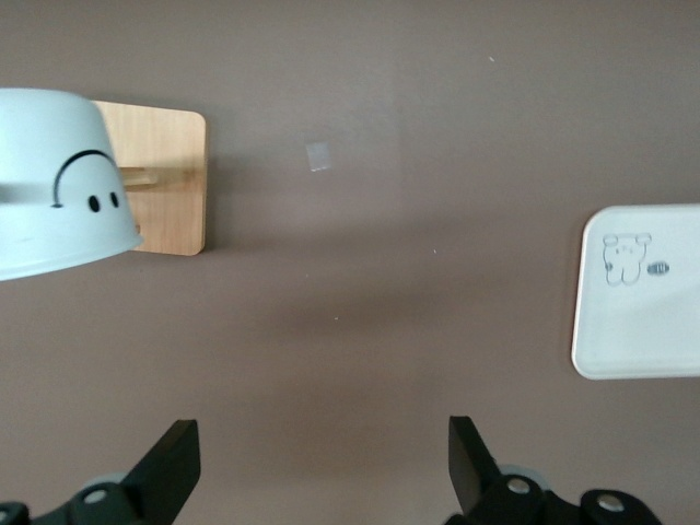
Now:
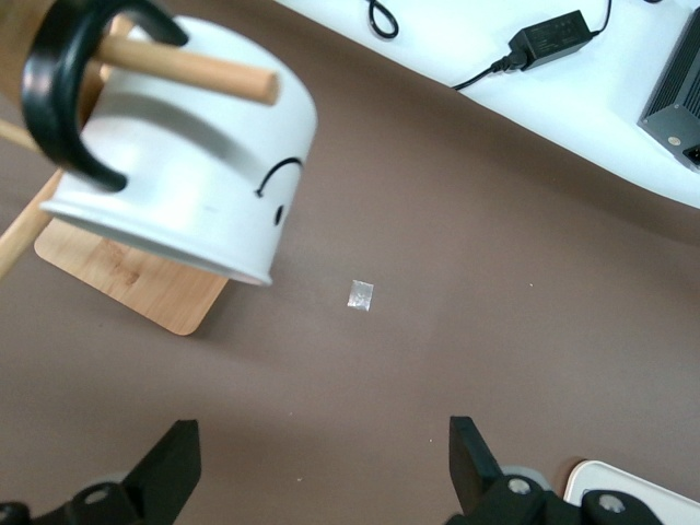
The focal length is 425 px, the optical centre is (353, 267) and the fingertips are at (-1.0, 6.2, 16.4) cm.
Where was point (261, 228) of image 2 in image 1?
[81, 225]
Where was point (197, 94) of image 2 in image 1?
out of view
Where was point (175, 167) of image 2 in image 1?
out of view
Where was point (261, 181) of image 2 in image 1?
[52, 196]
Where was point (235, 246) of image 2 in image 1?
[62, 252]
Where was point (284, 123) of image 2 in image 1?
[34, 140]
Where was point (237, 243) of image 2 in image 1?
[63, 248]
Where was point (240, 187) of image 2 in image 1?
[37, 212]
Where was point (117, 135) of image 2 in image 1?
out of view
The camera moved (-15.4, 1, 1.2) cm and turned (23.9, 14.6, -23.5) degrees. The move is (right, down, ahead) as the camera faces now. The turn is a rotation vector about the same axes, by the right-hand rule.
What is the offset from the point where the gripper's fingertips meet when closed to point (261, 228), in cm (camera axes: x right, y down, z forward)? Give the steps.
In image 1: (81, 225)
Lens distortion: small
Without the rotation = (81, 225) rotated by (-23.9, -14.6, 23.5) degrees = (-86, 256)
Disparity in x = -86 - 261 = -347 px
Pixels from centre = -86 - 353 = -439 px
Depth = (focal length × move right - pixels from centre × move ahead) / disparity = (425 × (-15.4) - (-439) × 1.2) / (-347) = (-6545 - (-526.8)) / (-347) = -6018.2 / (-347) = 17.3 cm
Right of the camera = (x - centre x) × depth / focal length = (261 - 353) × 17.3 / 425 = -3.7 cm
Down from the camera = (y - centre y) × depth / focal length = (228 - 267) × 17.3 / 425 = -1.6 cm
Offset = (right, down, depth) - fingertips = (-3.7, -1.6, 17.3) - (-1.0, 6.2, 16.4) = (-2.7, -7.8, 0.9) cm
Between the fingers? no
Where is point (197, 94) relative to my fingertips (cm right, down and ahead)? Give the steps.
In image 1: out of view, so can't triangulate
Depth ≈ 15.4 cm
Right of the camera = (x - centre x) × depth / focal length = (197 - 353) × 15.4 / 425 = -5.7 cm
Down from the camera = (y - centre y) × depth / focal length = (94 - 267) × 15.4 / 425 = -6.3 cm
Offset = (right, down, depth) - fingertips = (-5.7, -6.3, 15.4) - (-1.0, 6.2, 16.4) = (-4.7, -12.5, -1.0) cm
Between the fingers? no
